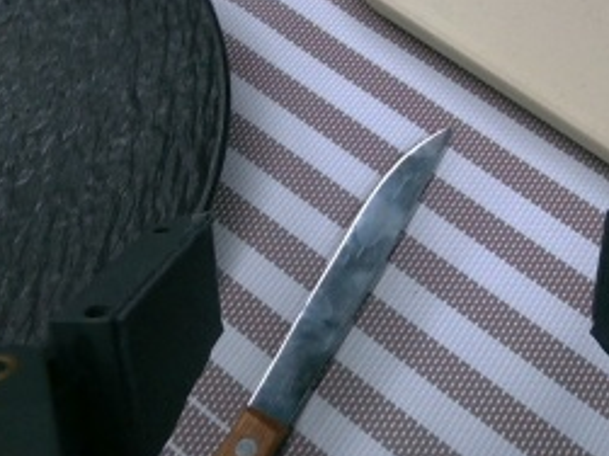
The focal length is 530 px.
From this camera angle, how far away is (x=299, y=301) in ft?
0.58

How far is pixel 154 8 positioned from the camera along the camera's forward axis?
195 millimetres

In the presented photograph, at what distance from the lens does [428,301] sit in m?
0.17

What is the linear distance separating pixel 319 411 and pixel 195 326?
0.09 metres

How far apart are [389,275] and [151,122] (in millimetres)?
97

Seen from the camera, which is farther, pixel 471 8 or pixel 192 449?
pixel 471 8

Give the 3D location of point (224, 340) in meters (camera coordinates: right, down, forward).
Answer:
(-0.025, 0.036, 0.176)

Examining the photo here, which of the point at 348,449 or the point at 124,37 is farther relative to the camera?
the point at 124,37

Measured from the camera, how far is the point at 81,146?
191 millimetres

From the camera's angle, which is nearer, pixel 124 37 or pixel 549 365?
pixel 549 365

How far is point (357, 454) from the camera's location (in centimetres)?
16.3

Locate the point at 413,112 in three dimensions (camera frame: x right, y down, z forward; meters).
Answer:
(0.041, -0.043, 0.191)

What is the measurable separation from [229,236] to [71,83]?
81mm

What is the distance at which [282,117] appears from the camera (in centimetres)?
19.6

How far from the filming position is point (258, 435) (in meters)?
0.16

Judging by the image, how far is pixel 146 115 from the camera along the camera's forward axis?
0.619 feet

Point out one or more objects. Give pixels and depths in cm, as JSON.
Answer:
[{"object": "knife", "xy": [350, 265], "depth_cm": 17.3}, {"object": "plate", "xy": [10, 132], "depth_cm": 19.7}]

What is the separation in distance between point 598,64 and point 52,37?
0.20 meters
